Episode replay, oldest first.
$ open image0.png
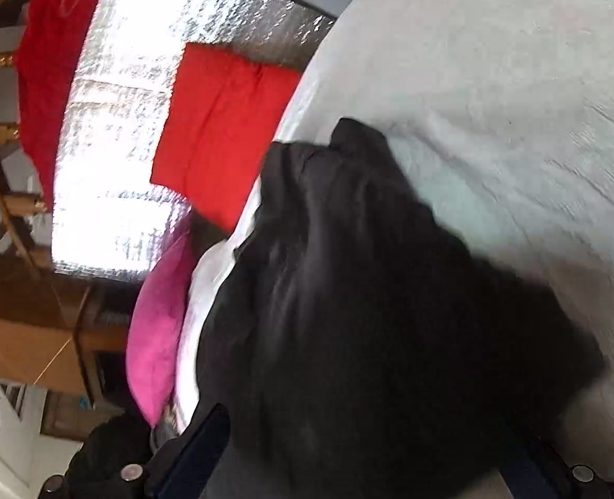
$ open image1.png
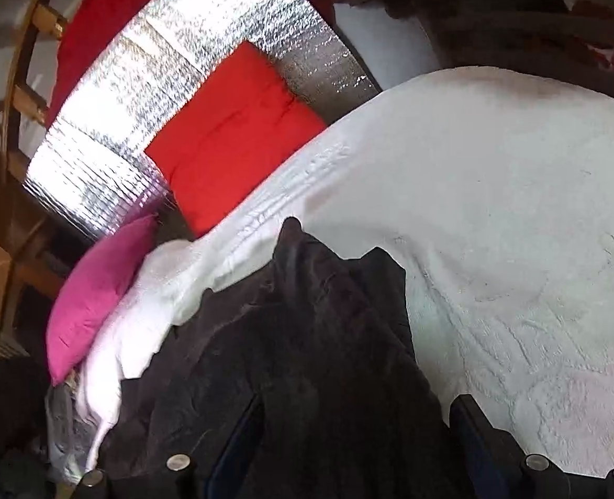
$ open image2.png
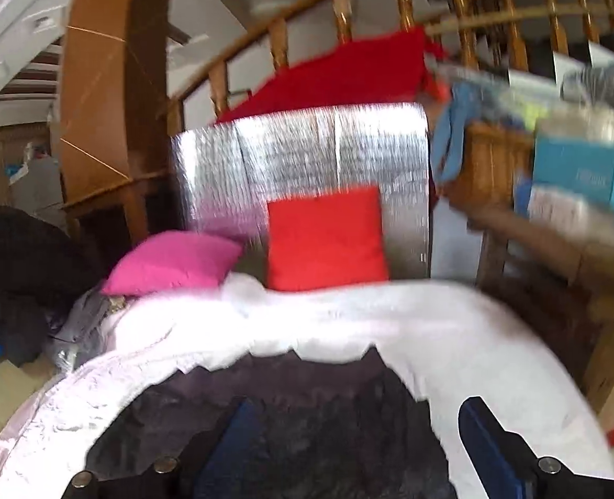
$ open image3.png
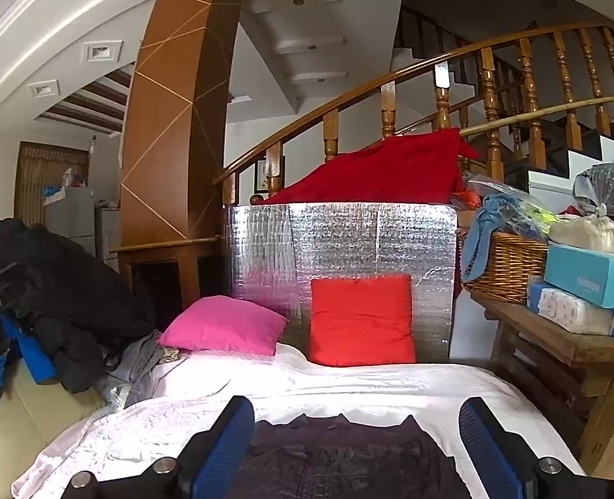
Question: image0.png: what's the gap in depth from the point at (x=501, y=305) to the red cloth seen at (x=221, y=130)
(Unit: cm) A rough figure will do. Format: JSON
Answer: {"estimate_cm": 56}

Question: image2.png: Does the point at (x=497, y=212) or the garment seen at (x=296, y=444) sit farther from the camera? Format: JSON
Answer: {"estimate": "point at (x=497, y=212)"}

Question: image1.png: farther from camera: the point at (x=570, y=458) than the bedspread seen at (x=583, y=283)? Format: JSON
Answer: {"estimate": false}

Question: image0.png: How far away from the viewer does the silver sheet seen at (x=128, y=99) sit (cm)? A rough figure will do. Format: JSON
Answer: {"estimate_cm": 70}

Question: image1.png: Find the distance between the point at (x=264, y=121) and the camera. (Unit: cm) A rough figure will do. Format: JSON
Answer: {"estimate_cm": 67}

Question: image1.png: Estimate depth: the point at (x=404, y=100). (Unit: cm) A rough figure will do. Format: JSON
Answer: {"estimate_cm": 47}

